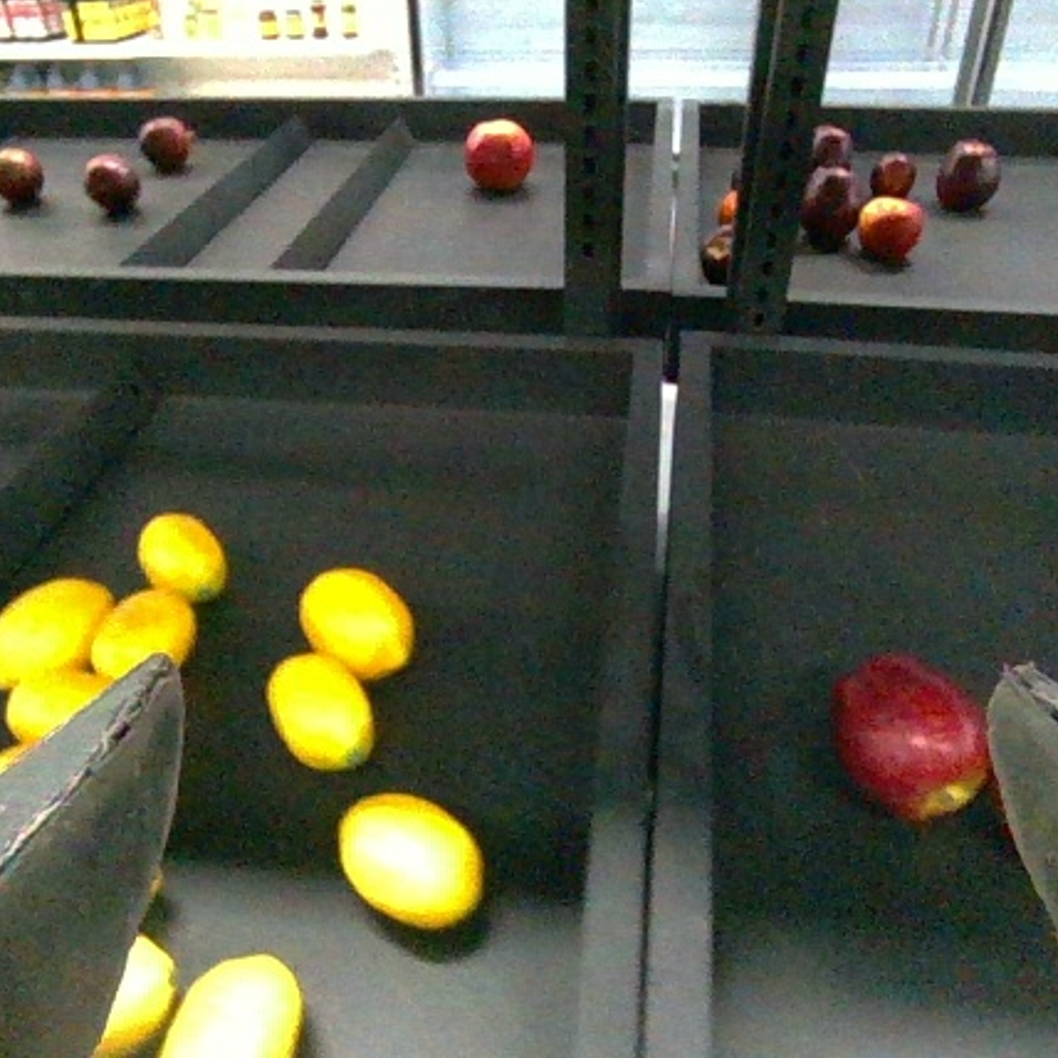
1. Report the depth value at the lemons. [centimeters]
Seen from the camera, the lemons lie at a depth of 49.6 cm.
2. one of the lemons how wide
[centimeters]
A grasp on one of the lemons requires a jaw opening of about 7.4 cm.
